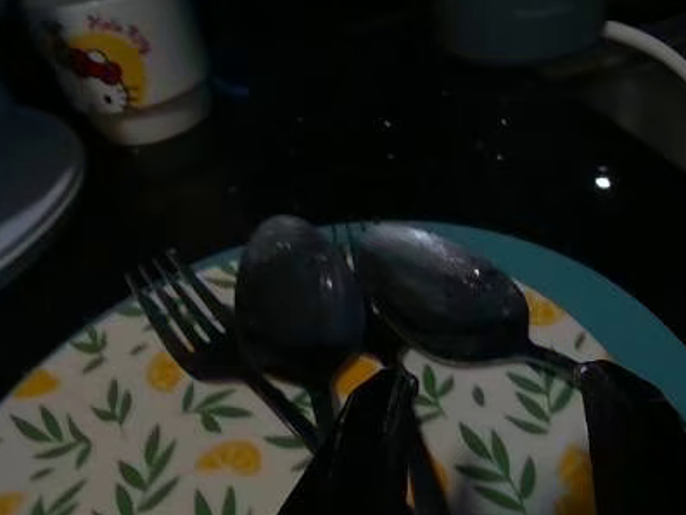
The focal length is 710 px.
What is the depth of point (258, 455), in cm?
19.5
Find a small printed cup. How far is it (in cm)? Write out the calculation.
Pixel: (114, 28)
Opposite edges: (56, 73), (197, 32)
Apparent size = sqrt((197 - 56)^2 + (73 - 32)^2) = 147 px
Physical size ≈ 7.2 cm
Distance = focal length * physical size / apparent size = 710 * 7.2 / 147 = 34.8 cm
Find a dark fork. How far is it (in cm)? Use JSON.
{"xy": [206, 349], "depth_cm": 21.4}
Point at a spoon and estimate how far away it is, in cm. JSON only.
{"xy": [298, 296], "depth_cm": 18.7}
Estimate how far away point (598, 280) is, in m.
0.229
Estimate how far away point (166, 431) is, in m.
0.206
